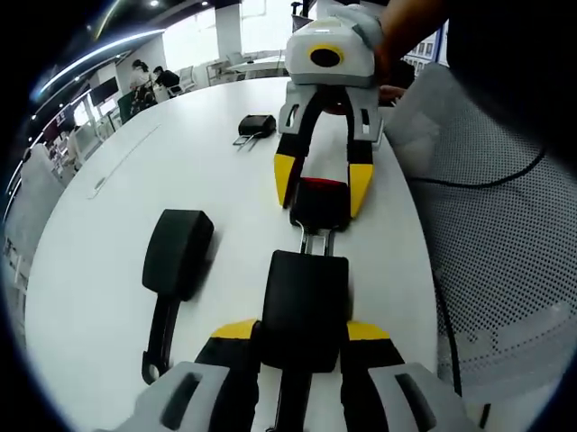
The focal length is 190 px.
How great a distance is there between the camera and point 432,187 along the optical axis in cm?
17.7

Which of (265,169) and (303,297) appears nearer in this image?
(303,297)

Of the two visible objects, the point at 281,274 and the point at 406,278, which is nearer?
the point at 281,274

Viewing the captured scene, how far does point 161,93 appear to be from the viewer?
223.0 centimetres

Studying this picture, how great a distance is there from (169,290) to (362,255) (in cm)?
15.3

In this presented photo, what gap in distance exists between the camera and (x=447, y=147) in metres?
0.155

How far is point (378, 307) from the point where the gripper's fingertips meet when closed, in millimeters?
58

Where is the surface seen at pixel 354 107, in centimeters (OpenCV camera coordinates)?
(5.3, -11.2, 14.4)

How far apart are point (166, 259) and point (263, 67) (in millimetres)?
2342

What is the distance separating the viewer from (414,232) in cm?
16.3

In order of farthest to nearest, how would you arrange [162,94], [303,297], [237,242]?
[162,94], [237,242], [303,297]

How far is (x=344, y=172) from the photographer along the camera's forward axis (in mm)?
209

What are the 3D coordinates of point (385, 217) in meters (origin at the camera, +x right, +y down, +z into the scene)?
(0.087, -0.012, 0.173)

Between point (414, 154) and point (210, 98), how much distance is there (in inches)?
22.72

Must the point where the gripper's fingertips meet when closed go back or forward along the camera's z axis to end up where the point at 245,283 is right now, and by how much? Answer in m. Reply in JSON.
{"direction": "forward", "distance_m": 0.021}

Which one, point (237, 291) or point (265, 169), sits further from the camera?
point (265, 169)

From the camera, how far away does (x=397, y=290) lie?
0.432 ft

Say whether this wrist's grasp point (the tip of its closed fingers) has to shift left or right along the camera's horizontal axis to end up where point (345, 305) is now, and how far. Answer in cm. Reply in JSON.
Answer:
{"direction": "right", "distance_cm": 2.4}

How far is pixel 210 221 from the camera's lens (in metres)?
0.151

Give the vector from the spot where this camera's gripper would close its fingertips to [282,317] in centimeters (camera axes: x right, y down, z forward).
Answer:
(-1.1, -1.2, -2.1)

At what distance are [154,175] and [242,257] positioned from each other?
0.209m

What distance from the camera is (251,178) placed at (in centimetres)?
20.2

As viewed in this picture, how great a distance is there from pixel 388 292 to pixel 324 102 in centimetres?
19.2

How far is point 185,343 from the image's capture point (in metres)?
0.106

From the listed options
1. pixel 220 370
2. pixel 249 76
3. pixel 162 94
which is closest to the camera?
pixel 220 370

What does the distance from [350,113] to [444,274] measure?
17.4 cm

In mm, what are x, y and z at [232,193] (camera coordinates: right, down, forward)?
(-68, -38, 189)
